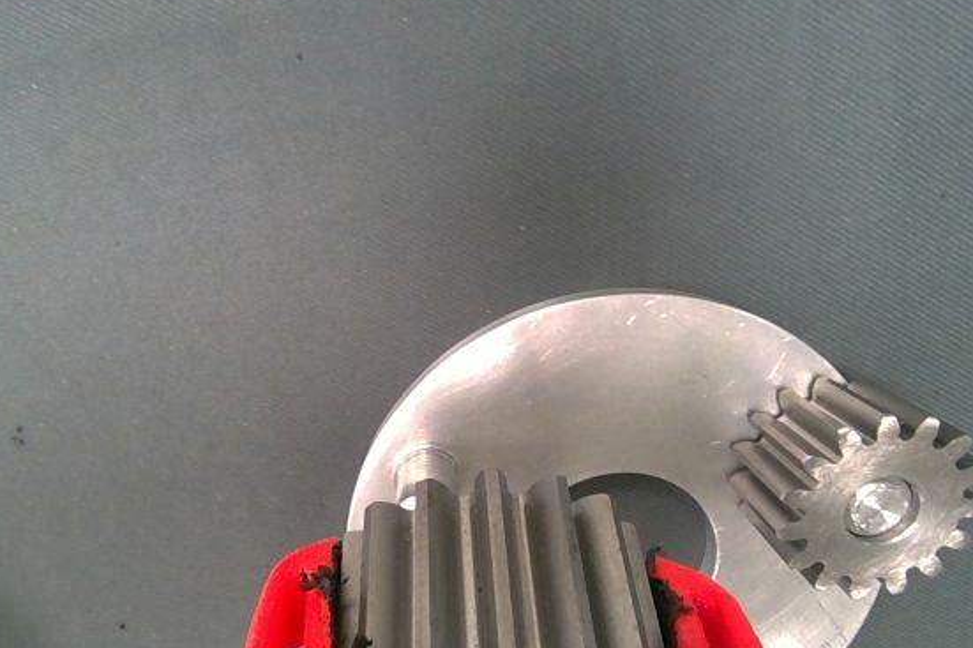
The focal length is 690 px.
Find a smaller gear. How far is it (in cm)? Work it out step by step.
Position in the image: (855, 481)
Edge pixels: (806, 574), (902, 401)
Apparent size = √((902 − 806)² + (574 − 401)²) = 198 px
Real size ≈ 4.2 cm
Depth = focal length × real size ÷ apparent size = 690 × 4.2 ÷ 198 = 14.6 cm
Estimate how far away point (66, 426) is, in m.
0.173
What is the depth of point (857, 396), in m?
0.149
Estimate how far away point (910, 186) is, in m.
0.153
